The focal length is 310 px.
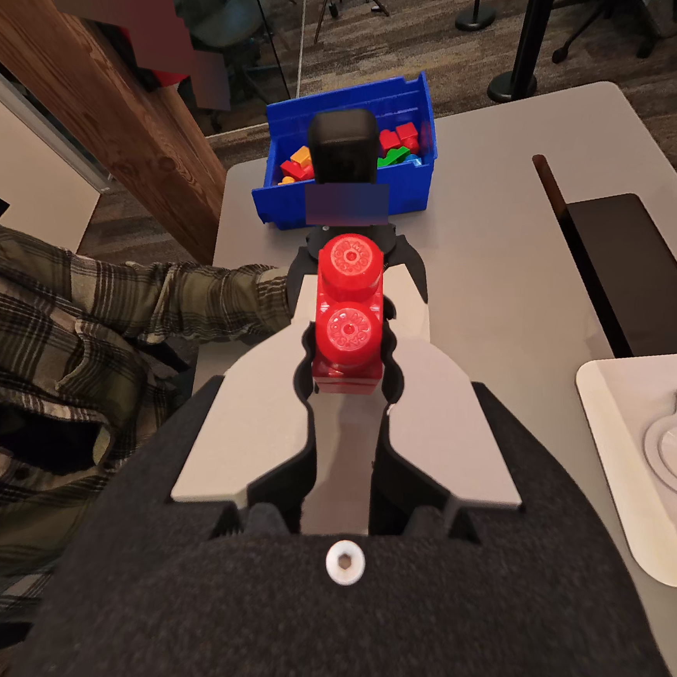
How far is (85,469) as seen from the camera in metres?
0.41

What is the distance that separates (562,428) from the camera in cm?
35.4

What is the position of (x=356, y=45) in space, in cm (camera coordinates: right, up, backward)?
(13.5, 207.3, -226.1)

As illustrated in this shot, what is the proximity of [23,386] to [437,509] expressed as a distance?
47.6cm

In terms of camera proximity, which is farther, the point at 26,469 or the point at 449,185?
the point at 449,185

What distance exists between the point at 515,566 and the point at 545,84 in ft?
7.84

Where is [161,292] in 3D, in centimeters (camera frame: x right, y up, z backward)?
(-24.0, 6.2, -43.6)

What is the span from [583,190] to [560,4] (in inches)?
89.27

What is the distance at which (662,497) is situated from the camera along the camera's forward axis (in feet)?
1.00

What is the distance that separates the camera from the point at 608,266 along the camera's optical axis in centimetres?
42.1

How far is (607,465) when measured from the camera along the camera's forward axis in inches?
12.85

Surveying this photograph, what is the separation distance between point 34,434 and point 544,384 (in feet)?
1.98

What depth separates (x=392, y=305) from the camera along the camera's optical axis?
221 millimetres

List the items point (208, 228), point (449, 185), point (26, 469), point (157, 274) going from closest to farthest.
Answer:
point (26, 469) → point (157, 274) → point (449, 185) → point (208, 228)

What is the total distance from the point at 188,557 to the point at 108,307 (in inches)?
18.42

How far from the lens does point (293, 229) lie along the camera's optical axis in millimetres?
583

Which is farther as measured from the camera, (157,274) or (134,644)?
(157,274)

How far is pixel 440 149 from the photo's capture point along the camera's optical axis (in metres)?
0.59

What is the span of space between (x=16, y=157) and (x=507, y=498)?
8.317 feet

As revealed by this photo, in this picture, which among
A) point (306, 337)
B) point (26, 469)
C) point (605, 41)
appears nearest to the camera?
point (306, 337)

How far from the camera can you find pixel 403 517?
1.156 ft

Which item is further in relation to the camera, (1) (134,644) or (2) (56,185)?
(2) (56,185)

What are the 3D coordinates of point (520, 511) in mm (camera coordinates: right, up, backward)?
(36, -34, -59)
